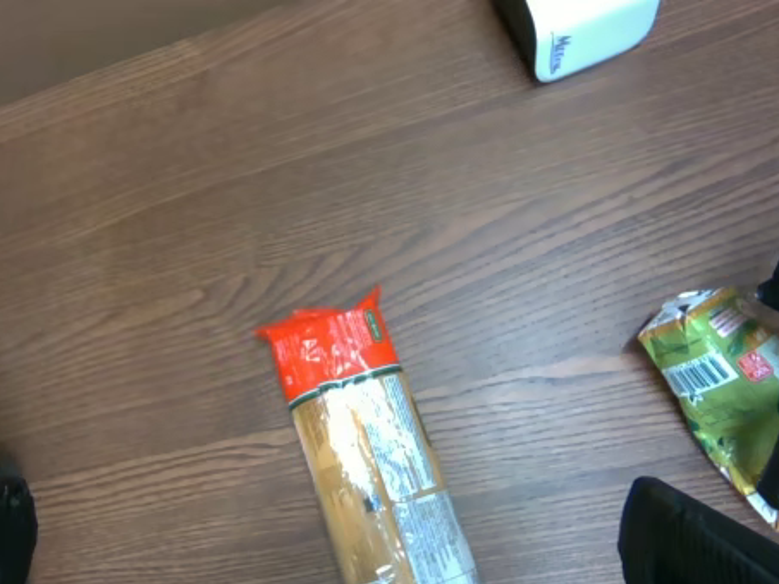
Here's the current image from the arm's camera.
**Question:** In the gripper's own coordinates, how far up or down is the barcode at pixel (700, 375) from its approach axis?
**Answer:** Move 100 millimetres down.

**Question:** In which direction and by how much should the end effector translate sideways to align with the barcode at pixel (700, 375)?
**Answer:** I'd say 218 millimetres to the right.

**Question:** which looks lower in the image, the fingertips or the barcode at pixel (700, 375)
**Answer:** In the image, the fingertips appear lower than the barcode at pixel (700, 375).

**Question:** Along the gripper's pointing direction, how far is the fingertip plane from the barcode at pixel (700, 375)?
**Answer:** It's 197 millimetres.

